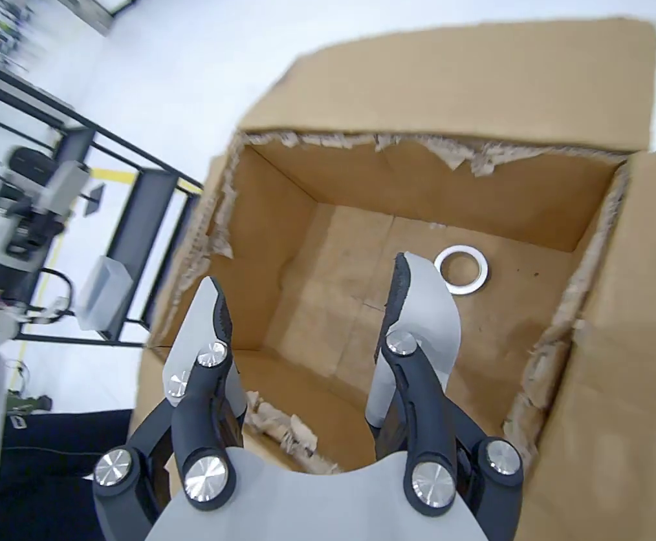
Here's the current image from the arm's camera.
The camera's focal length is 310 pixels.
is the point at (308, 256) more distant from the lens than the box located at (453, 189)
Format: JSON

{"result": true}

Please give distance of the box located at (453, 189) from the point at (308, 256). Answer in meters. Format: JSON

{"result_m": 0.218}

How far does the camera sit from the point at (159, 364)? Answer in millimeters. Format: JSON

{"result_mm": 276}

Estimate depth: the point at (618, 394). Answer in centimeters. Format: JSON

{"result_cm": 12.2}

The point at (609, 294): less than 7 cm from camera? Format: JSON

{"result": false}

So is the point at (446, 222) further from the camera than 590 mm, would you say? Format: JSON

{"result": false}

